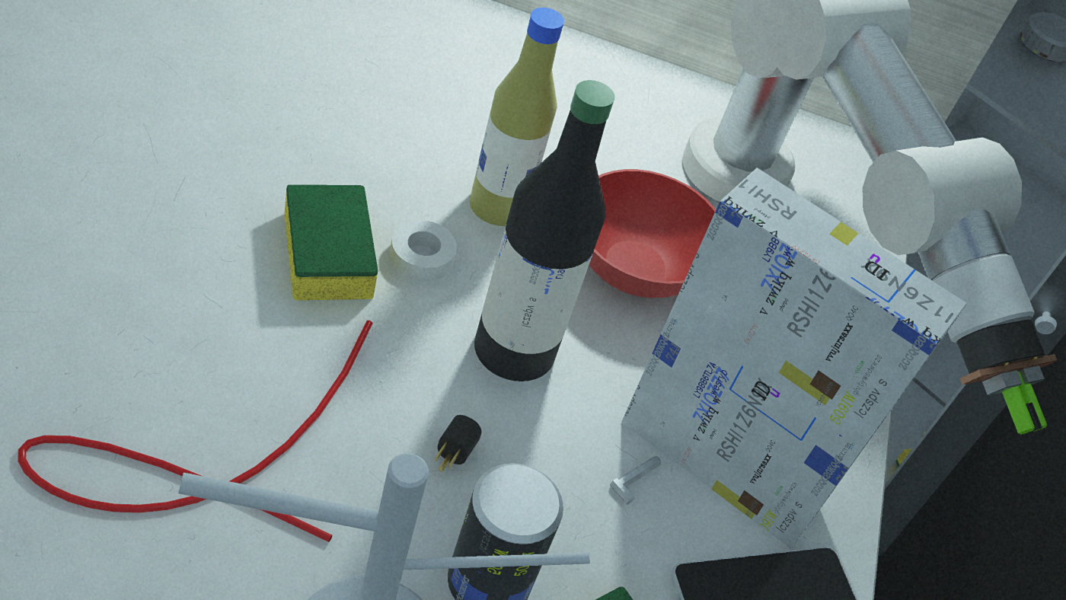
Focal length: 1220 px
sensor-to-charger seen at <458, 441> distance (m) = 1.00
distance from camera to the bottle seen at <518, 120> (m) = 1.12
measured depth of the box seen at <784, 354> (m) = 0.92
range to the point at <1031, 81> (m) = 1.82
